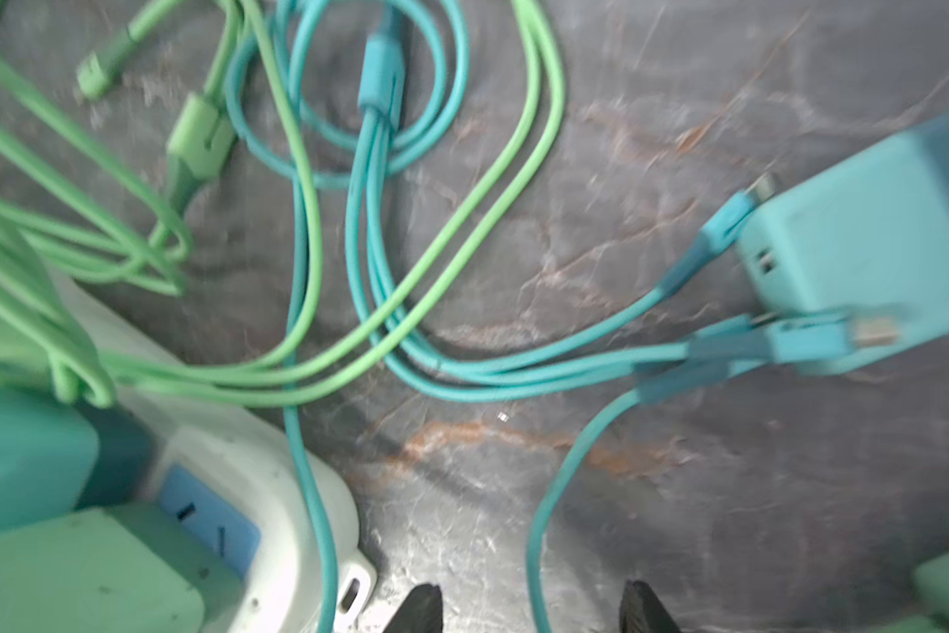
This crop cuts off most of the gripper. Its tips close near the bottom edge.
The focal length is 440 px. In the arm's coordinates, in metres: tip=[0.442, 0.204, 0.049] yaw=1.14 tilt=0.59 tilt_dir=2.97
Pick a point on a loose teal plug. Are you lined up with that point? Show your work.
Loose teal plug: pixel (896, 246)
Going straight down, the gripper lands at: (555, 567)
Error right in the picture ≈ 0.079 m
Error up in the picture ≈ 0.076 m
Picture right, in the arm's axes = (cos(yaw), sin(yaw)) = (cos(1.14), sin(1.14)) = (0.418, 0.909)
Picture up, in the arm's axes = (-sin(yaw), cos(yaw)) = (-0.909, 0.418)
Move = error right · picture right + error up · picture up = 0.079 · (0.418, 0.909) + 0.076 · (-0.909, 0.418) = (-0.036, 0.104) m
Goal = tip + move = (0.442, 0.204) + (-0.036, 0.104) = (0.406, 0.308) m
Length of the move = √((-0.036)² + 0.104²) = 0.110 m
Lined up (within 0.02 m)? 0.110 ≥ 0.02, so no
